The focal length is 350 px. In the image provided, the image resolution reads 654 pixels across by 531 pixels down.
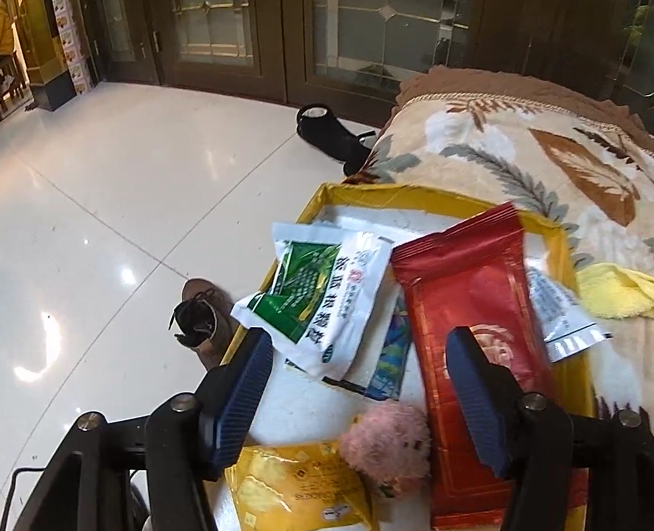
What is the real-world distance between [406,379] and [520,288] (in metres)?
0.083

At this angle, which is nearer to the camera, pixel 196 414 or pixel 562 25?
pixel 196 414

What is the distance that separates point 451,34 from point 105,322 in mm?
1175

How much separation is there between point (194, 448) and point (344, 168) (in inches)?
37.48

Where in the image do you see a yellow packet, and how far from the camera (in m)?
(297, 493), 0.133 m

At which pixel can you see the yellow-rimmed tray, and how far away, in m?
(561, 240), 0.198 m

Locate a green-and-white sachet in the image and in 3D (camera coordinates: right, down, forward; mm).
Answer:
(319, 303), at (-4, 19, 176)

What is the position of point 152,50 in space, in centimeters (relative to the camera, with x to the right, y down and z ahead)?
(-91.2, -105.4, 134.4)

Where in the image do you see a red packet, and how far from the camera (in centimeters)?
(480,303), 16.1 centimeters

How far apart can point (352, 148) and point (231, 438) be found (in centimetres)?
94.0

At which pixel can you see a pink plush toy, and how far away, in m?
[387,445], 0.138 m

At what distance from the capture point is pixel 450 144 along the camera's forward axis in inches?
12.84

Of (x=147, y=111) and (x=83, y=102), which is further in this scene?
(x=83, y=102)

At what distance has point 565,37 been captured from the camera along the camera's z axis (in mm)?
599

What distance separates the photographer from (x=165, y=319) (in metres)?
0.687

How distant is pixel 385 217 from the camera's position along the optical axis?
0.250m

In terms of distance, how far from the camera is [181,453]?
0.061m

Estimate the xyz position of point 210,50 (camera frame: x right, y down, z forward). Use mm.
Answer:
(-520, -899, 1220)

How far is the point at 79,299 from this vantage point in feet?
2.349

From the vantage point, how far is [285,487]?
135mm

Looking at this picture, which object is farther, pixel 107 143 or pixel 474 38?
pixel 107 143

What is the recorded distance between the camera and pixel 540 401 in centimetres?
6.8
